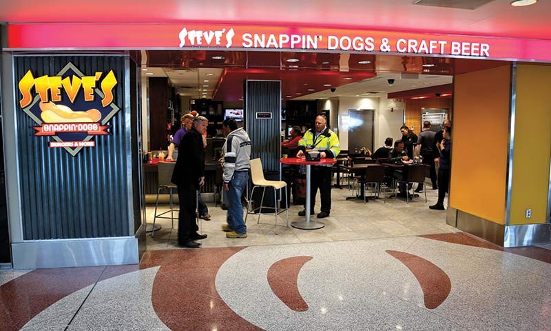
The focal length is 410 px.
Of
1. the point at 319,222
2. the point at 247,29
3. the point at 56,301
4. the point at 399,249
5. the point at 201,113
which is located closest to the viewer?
the point at 56,301

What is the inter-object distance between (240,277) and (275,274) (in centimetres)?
37

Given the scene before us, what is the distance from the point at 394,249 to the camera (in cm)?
516

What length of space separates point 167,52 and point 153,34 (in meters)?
0.22

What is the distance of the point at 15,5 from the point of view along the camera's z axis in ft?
12.0

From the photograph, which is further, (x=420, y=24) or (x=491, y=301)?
(x=420, y=24)

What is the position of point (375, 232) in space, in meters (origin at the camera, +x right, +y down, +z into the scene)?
(1.45, 0.96, 5.97)

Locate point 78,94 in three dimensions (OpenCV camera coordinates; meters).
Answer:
(-2.11, -0.76, 4.43)

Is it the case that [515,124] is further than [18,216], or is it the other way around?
[515,124]

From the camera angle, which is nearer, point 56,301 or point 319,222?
point 56,301

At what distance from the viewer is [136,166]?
16.3 feet

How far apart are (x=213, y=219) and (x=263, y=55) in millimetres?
3095

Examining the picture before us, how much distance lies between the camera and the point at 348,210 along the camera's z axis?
24.5ft

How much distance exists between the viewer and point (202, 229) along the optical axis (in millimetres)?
6109

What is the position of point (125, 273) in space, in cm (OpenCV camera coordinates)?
(-159, 114, 436)

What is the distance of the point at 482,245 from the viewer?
5391mm

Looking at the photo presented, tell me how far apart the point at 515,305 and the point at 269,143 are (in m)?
4.66

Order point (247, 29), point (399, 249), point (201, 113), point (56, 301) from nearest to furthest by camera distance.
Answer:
point (56, 301), point (247, 29), point (399, 249), point (201, 113)

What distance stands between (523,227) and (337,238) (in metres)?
2.40

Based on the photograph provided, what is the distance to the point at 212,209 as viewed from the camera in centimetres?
748

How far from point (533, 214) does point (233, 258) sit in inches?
157

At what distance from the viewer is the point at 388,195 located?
9102 millimetres

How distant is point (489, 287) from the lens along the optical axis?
13.1 feet
